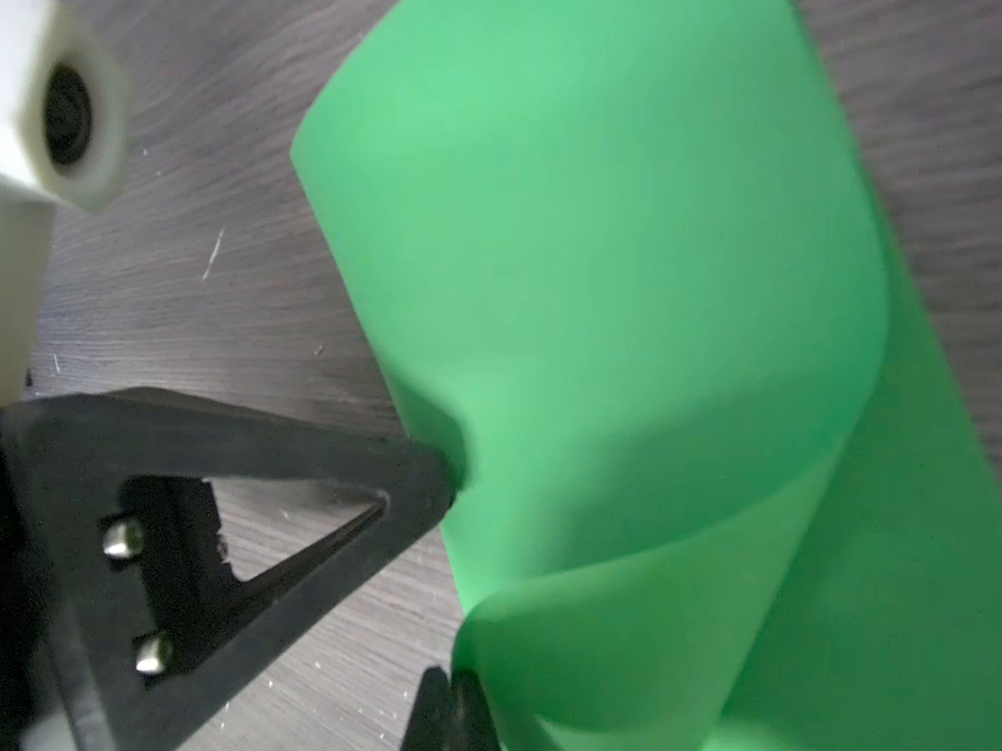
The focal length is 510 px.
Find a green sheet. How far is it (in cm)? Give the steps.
Location: (761, 640)
Edge pixels: (448, 545), (936, 344)
Span in the image = √((936 - 448)² + (545 - 344)²) = 528 px
Physical span ≈ 9.6 cm
Distance = focal length × physical span / span in the image = 510 × 9.6 / 528 = 9.3 cm
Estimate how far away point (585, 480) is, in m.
0.098
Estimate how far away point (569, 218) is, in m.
0.089
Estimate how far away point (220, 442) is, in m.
0.094
